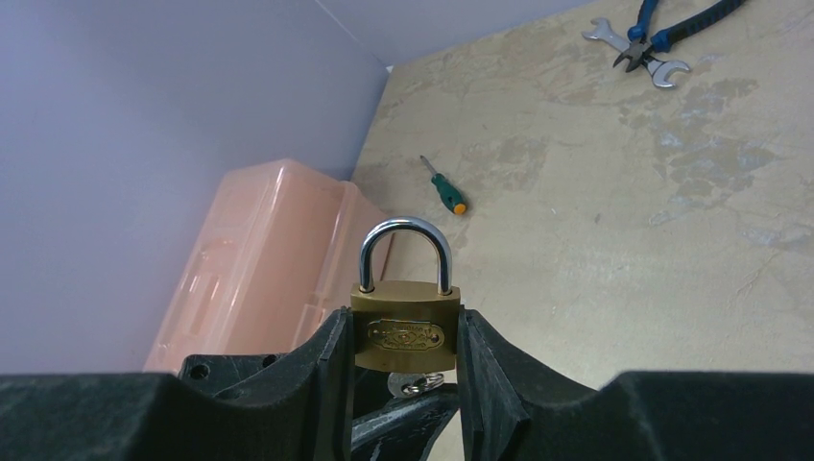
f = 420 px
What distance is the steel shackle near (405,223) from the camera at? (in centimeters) About 13.0 cm.
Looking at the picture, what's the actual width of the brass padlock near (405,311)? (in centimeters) About 3.5 cm.
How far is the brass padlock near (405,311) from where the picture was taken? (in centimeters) About 13.4 cm.
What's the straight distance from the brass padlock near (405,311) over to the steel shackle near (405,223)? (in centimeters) About 2.8 cm.
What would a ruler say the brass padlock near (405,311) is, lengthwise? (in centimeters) About 5.3 cm.
